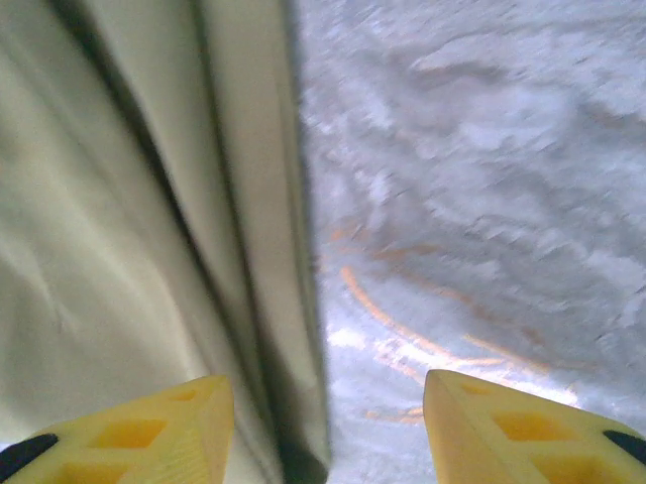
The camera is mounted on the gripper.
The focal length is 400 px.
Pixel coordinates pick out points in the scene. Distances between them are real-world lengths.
line length the spot at pixel 117,40 to the spot at pixel 222,16	1.2 inches.
line length the spot at pixel 101,353 to the spot at pixel 205,307	2.7 inches.
line length the spot at pixel 244,25 to the spot at pixel 493,357	4.6 inches.
the spot at pixel 493,357 distance to camera	4.2 inches.
